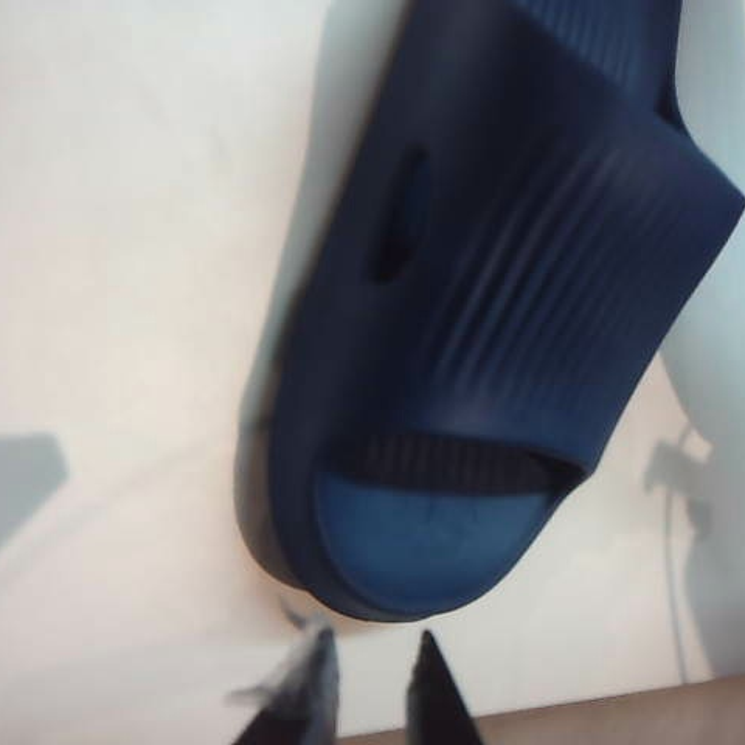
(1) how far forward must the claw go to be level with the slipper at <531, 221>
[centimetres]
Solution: 10.3 centimetres in the pointing direction.
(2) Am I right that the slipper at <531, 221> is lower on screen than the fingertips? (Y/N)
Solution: N.
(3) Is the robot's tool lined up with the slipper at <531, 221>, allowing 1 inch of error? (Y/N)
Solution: N.
